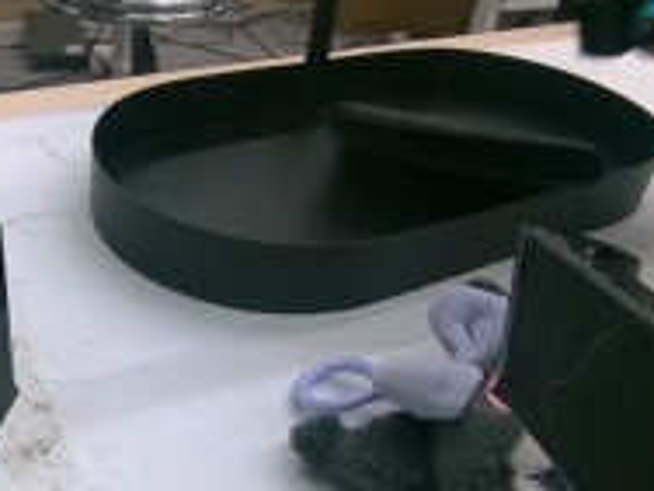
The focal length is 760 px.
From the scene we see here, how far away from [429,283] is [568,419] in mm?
208

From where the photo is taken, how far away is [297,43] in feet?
8.423

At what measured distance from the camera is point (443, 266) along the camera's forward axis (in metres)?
0.309

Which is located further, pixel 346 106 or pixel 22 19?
pixel 22 19

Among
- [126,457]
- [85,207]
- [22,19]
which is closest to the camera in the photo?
[126,457]

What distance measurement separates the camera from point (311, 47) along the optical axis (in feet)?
1.320

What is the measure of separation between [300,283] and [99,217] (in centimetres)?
9.0

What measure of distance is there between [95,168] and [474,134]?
0.632ft

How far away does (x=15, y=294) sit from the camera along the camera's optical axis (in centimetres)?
26.1

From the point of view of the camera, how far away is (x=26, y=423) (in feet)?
0.694

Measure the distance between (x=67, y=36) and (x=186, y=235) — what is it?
2120mm

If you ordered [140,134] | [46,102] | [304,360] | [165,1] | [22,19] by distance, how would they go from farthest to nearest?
[22,19] > [165,1] > [46,102] > [140,134] > [304,360]

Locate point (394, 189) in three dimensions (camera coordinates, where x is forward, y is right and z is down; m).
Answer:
(0.377, 0.031, -0.027)

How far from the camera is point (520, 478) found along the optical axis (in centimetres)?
17.9

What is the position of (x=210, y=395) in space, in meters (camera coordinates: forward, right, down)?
(0.237, -0.037, 0.048)

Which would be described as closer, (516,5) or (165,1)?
(165,1)

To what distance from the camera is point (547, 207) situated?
33.1cm

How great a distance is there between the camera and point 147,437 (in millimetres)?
217

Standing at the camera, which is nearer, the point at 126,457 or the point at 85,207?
the point at 126,457

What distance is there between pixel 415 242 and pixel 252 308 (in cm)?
6.5

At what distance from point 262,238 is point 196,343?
76 millimetres

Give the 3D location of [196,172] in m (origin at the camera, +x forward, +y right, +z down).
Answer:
(0.360, -0.063, -0.035)

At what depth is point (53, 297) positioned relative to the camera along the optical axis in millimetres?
264
